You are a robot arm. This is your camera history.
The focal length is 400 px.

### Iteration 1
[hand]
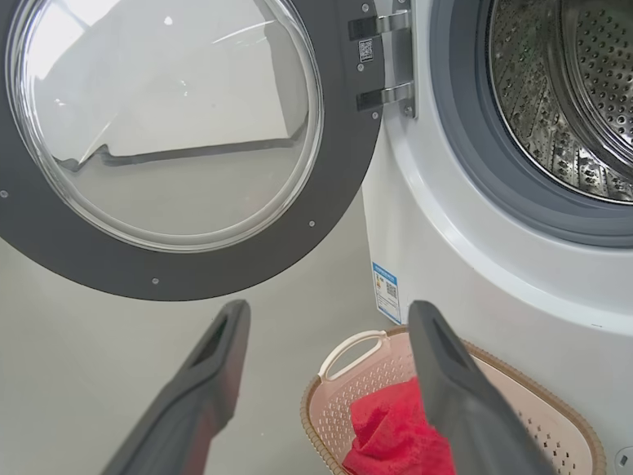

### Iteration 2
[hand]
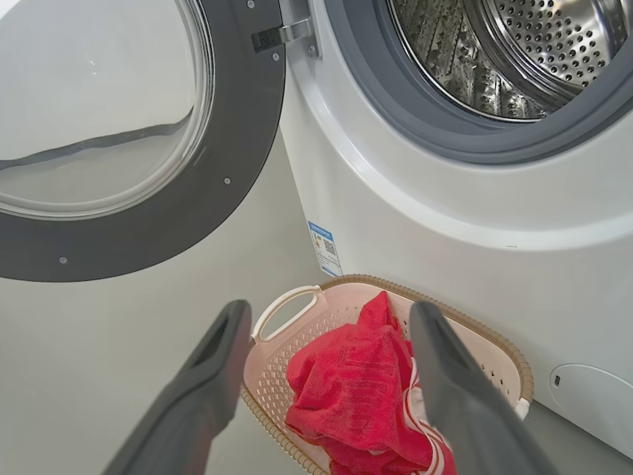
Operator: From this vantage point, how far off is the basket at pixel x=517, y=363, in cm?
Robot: ~35.3 cm
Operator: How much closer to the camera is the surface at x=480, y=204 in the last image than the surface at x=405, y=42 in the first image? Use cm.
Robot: 6.0 cm
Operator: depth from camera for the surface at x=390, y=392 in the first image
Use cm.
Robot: ~40.9 cm
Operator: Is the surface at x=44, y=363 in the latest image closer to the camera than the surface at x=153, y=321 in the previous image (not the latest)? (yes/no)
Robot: yes
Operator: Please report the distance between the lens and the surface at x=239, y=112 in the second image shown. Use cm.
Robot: ~43.7 cm
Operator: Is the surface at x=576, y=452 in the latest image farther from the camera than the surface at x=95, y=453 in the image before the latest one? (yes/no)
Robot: no
